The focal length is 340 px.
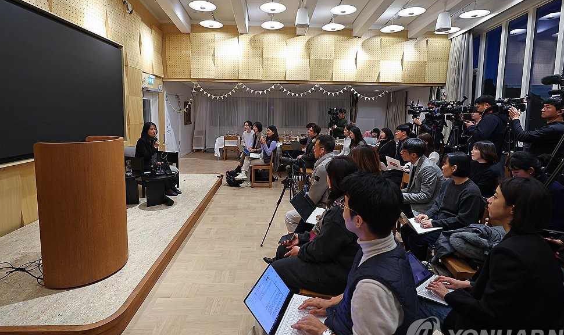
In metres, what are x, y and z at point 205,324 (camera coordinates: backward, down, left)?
(-2.33, 1.08, 0.53)

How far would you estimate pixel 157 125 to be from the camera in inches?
318

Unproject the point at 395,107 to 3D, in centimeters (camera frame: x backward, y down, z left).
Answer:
(-1147, -202, -380)

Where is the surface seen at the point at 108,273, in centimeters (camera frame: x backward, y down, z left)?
(-264, 83, 136)

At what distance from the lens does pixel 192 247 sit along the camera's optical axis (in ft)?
12.0

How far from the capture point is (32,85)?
3439 mm

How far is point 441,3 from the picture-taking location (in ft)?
21.5

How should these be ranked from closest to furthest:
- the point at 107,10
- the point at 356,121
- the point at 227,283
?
the point at 227,283 → the point at 107,10 → the point at 356,121

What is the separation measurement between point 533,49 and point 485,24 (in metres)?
1.51

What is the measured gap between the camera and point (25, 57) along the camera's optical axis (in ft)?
10.9

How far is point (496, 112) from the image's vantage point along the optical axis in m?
3.95

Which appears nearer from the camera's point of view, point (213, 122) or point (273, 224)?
point (273, 224)

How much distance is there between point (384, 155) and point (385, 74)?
4.02 m

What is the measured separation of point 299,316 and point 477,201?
1734mm

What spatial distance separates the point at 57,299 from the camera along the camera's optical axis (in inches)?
91.4

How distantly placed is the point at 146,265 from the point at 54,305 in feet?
2.43

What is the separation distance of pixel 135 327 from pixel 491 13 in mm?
7821

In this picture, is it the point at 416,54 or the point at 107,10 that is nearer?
the point at 107,10

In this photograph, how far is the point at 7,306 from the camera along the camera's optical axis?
2.22 metres

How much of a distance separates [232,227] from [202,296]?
5.38 ft

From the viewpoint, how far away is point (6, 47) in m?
3.09

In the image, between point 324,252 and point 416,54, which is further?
point 416,54

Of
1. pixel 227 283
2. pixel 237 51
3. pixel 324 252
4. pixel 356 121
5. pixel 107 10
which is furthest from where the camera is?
pixel 356 121
